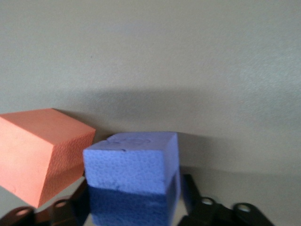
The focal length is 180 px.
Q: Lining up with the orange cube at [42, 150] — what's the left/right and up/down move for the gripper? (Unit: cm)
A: 7.3cm to the left; 3.4cm up
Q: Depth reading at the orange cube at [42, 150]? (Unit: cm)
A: 13.8cm
